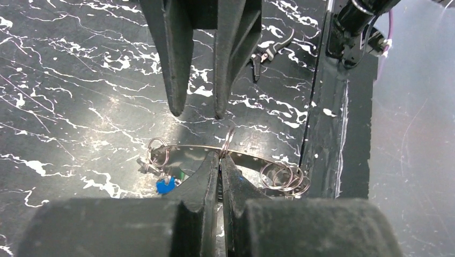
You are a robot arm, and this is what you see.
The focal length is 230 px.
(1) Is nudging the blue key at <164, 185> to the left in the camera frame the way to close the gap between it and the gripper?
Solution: no
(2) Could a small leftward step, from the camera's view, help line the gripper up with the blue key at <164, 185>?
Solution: yes
